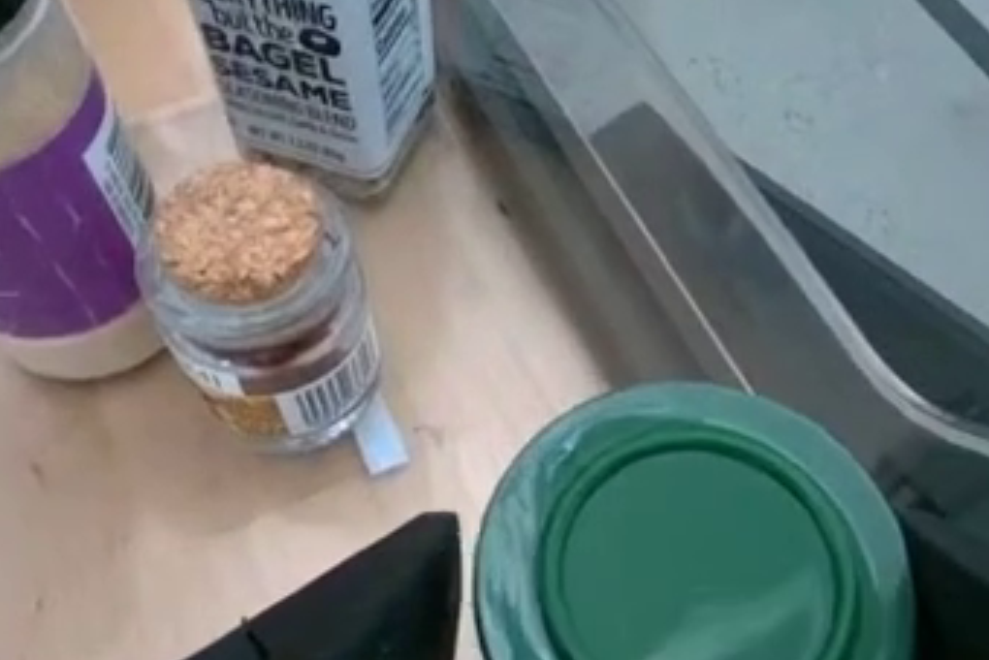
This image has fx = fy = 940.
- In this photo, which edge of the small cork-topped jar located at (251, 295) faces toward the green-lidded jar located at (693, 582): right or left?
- right
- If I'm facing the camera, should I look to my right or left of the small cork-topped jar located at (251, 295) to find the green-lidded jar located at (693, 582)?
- left
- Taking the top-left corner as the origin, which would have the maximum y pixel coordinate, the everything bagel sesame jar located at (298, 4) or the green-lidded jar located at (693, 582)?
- the green-lidded jar
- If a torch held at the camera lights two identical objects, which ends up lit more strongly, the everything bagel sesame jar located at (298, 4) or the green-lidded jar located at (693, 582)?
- the green-lidded jar
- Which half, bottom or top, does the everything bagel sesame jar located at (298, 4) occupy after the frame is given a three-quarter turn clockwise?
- bottom
